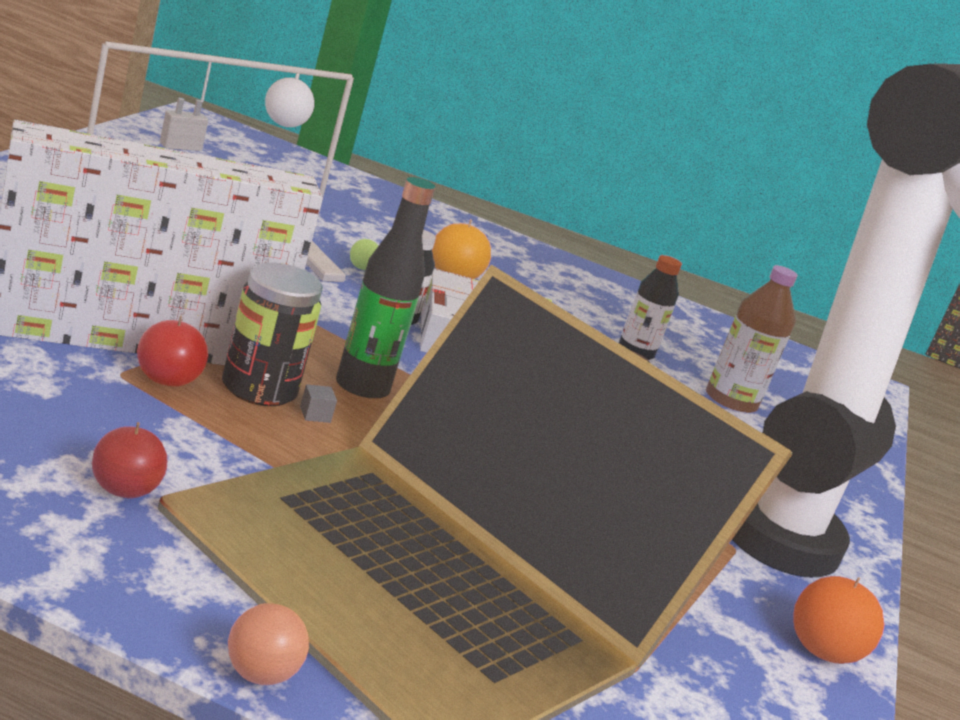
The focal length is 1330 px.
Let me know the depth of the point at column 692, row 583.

1.08 m or so.

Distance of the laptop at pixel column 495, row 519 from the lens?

I'd estimate 1.18 m.

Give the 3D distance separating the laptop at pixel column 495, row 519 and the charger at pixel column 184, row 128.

Roughly 0.62 m.

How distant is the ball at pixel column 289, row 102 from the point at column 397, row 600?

Estimated: 0.70 m.

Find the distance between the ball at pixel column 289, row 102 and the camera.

Somewhere near 1.54 m.

